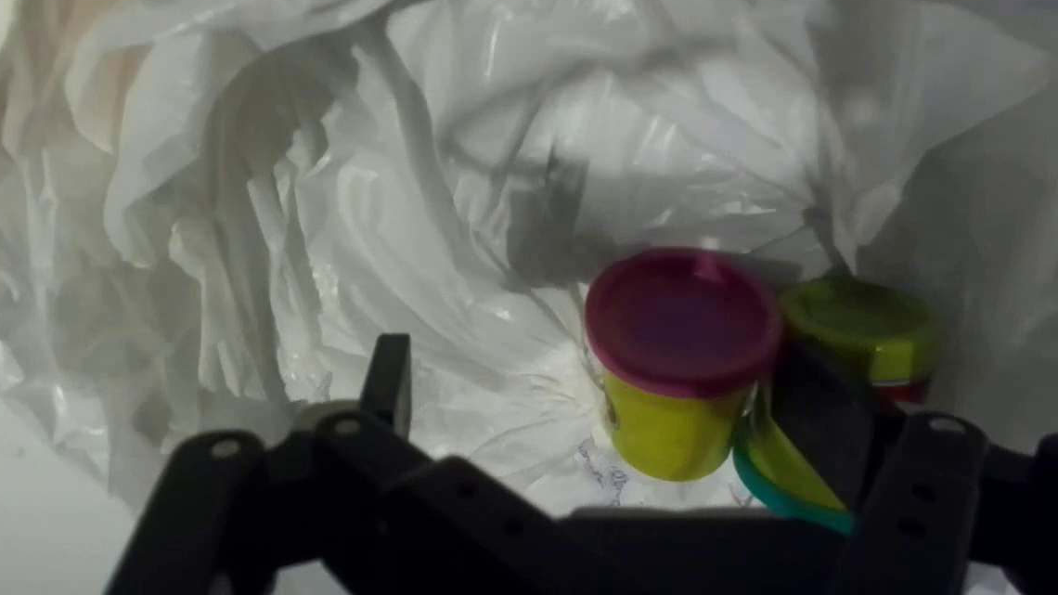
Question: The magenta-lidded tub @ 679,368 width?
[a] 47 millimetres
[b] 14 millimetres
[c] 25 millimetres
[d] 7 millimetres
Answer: [a]

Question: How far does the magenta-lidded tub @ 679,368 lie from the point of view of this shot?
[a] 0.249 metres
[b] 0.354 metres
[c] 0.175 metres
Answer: [c]

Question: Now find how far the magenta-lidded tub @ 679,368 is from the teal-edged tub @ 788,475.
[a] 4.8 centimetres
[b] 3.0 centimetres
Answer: [a]

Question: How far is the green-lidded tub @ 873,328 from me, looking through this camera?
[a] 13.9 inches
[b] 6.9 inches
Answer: [b]

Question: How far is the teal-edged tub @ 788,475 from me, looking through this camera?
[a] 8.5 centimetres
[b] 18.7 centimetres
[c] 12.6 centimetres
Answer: [b]

